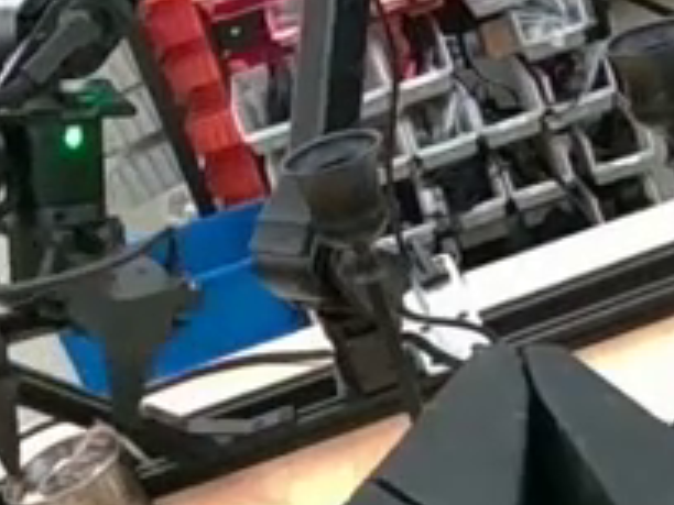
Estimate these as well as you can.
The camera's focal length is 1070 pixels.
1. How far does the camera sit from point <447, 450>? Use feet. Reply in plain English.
Point <447, 450> appears at a camera distance of 0.3 feet.
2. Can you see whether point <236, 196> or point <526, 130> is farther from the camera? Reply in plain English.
Of the two, point <236, 196> and point <526, 130>, the farther is point <236, 196>.
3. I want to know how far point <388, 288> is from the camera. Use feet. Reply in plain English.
Along the camera's viewing axis, point <388, 288> is 2.4 feet out.
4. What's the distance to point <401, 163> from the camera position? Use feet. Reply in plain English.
The estimated depth of point <401, 163> from the camera is 7.9 feet.
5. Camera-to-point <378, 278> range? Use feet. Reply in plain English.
Point <378, 278> appears at a camera distance of 2.4 feet.
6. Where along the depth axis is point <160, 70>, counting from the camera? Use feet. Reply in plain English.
The camera's distance to point <160, 70> comes out to 8.9 feet.
